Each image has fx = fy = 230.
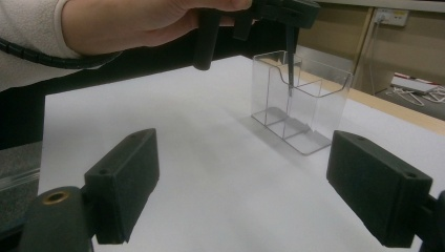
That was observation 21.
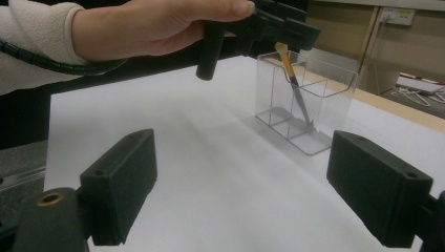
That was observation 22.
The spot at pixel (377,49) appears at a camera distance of 151.3 cm.
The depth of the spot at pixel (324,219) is 22.2 cm.
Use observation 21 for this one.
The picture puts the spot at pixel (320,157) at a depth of 29.9 cm.
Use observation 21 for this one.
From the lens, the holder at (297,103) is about 28.1 cm away.
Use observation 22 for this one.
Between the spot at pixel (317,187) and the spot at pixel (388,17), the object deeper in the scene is the spot at pixel (388,17).
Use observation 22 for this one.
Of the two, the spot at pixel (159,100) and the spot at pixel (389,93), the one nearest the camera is the spot at pixel (159,100).
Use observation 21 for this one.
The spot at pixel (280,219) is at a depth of 22.4 cm.
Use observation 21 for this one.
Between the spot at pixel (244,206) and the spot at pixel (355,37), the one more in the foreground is the spot at pixel (244,206).
